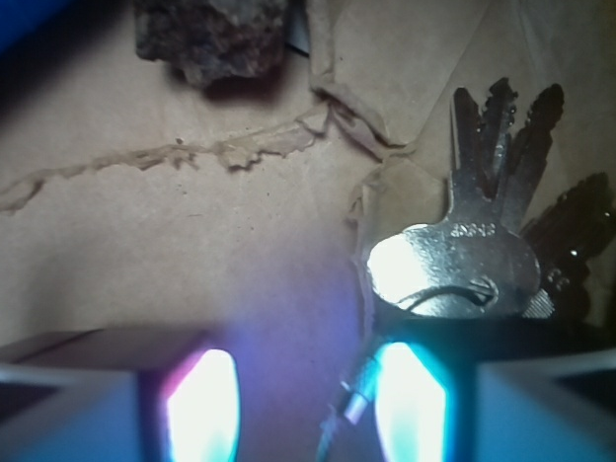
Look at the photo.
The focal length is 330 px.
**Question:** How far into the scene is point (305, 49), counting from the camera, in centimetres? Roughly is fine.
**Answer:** approximately 7 cm

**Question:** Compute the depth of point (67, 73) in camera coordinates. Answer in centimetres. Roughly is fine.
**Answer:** approximately 6 cm

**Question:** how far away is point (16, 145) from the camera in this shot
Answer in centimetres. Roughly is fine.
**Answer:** approximately 6 cm

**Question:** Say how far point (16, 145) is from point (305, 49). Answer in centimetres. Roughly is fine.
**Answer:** approximately 6 cm

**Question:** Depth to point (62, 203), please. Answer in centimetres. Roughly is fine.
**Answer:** approximately 6 cm

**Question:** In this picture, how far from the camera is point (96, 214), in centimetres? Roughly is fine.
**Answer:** approximately 6 cm

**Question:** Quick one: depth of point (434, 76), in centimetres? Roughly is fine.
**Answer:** approximately 7 cm

